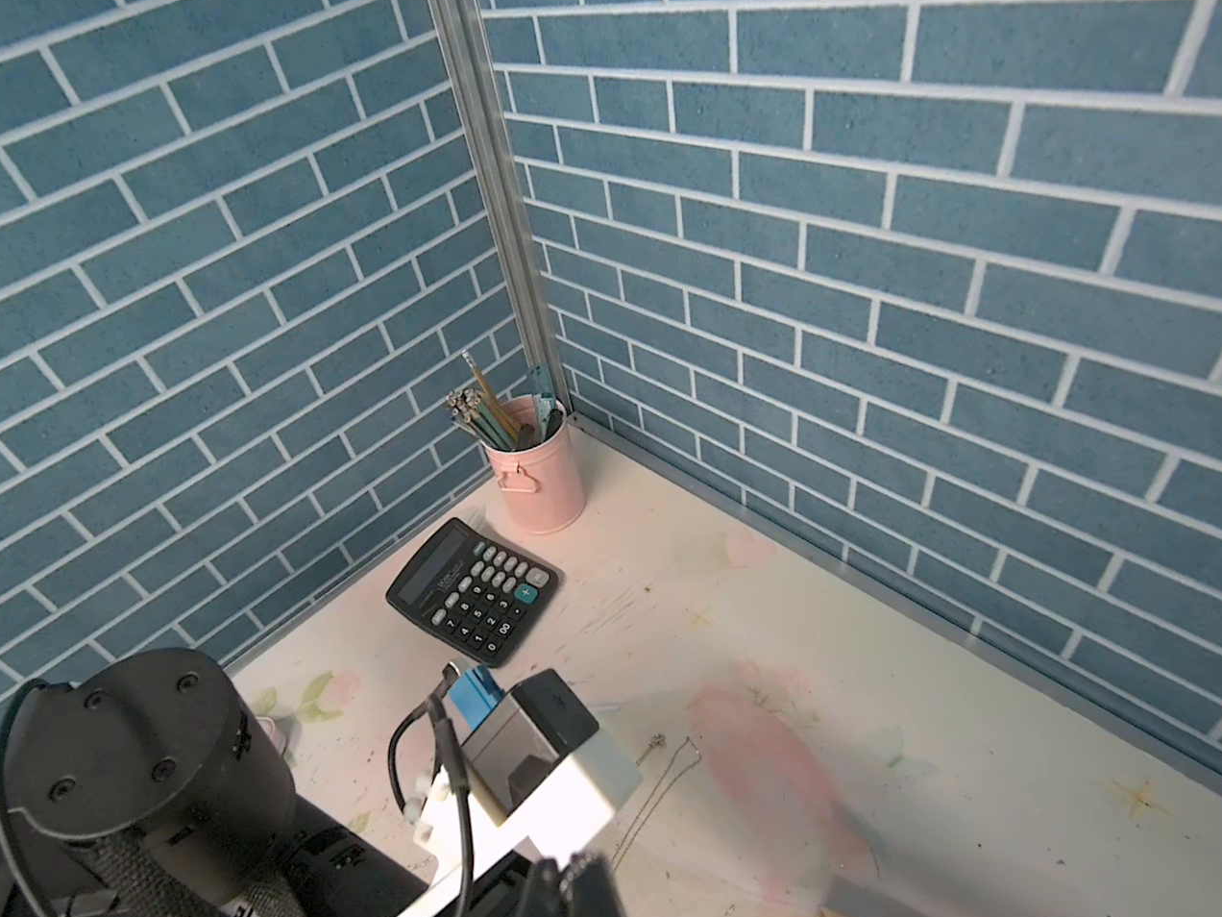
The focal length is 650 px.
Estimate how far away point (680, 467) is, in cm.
78.0
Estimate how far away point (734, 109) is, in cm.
46.5
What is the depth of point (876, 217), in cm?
43.0
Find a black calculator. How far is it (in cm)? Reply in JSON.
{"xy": [470, 586], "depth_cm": 67.6}
